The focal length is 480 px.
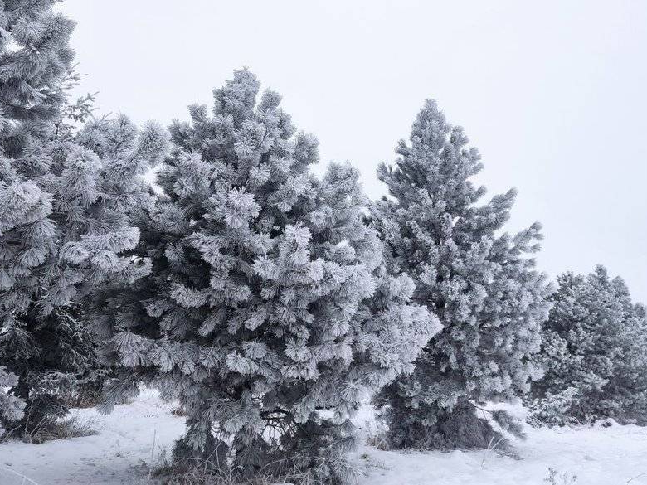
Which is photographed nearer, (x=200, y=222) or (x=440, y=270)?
(x=200, y=222)

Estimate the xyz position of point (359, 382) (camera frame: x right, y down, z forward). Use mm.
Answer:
(408, 1580, 5404)

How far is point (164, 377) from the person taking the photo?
503 cm

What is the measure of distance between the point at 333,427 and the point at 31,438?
541cm

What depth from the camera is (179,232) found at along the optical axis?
538cm

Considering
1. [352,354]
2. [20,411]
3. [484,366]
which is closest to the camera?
[20,411]

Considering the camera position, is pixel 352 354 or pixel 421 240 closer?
pixel 352 354

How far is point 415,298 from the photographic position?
8164 millimetres

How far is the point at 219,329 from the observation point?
5.38 meters

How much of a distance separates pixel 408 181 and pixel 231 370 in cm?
563

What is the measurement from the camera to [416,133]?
9373mm

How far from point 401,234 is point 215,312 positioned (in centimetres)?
448

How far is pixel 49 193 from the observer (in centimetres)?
373

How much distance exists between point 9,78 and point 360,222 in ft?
12.4

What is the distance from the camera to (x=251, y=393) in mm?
5251

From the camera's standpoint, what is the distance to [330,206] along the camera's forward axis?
5.58 m

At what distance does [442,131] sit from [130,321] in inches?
259

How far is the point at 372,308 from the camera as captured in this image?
19.5 feet

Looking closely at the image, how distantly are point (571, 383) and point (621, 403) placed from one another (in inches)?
69.7

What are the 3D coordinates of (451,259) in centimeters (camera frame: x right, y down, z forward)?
(218, 28, 813)

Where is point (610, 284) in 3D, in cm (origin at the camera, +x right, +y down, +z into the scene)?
(859, 126, 1427)

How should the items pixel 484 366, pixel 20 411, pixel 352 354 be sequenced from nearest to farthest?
1. pixel 20 411
2. pixel 352 354
3. pixel 484 366

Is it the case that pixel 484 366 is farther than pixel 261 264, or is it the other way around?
pixel 484 366
